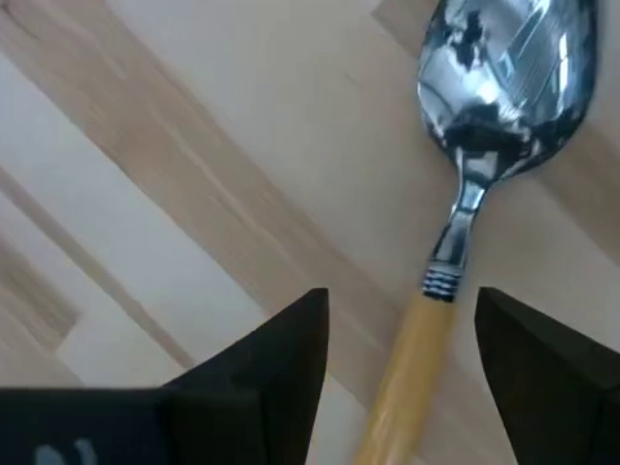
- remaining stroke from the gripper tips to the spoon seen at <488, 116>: 1 cm
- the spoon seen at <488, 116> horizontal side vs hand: right
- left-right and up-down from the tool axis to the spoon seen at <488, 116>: 2 cm to the right, 5 cm up
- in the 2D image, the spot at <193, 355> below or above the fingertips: below
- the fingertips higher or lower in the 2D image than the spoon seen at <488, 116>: lower
